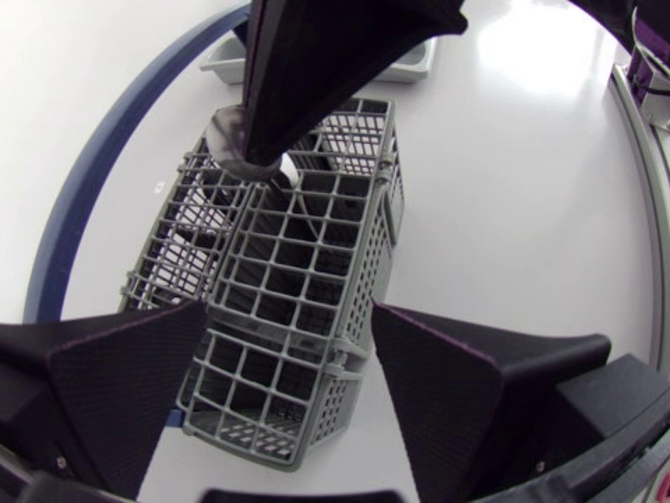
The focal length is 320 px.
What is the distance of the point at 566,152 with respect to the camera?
0.866 ft

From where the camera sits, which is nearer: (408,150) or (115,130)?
(115,130)

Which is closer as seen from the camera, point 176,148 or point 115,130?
point 115,130

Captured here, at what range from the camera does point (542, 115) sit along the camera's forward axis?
288 millimetres

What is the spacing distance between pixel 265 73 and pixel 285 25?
0.049 ft

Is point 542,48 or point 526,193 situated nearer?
point 526,193

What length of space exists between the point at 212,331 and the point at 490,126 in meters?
0.331

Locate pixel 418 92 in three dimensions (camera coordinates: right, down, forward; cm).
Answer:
(10.6, -19.1, 34.4)

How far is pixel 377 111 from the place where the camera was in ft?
0.616

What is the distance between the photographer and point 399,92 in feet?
1.150

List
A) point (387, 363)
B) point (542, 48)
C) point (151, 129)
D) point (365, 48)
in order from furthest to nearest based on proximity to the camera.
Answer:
point (151, 129)
point (542, 48)
point (387, 363)
point (365, 48)

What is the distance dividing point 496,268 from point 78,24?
79.4 cm

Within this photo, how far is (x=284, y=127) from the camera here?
0.083 metres

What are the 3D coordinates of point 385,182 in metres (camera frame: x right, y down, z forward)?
(0.029, -0.038, 0.173)

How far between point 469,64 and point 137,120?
0.416 metres

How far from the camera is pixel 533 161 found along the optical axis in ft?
0.889

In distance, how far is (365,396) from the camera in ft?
0.758

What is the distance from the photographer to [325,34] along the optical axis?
6.3 cm

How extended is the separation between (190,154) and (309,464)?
26.3 cm

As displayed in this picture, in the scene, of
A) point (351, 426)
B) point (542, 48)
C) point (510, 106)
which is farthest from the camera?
point (542, 48)

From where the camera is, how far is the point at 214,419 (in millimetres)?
141

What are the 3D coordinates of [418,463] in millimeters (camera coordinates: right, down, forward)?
(24, 58, 71)

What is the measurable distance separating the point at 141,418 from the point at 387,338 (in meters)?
0.075
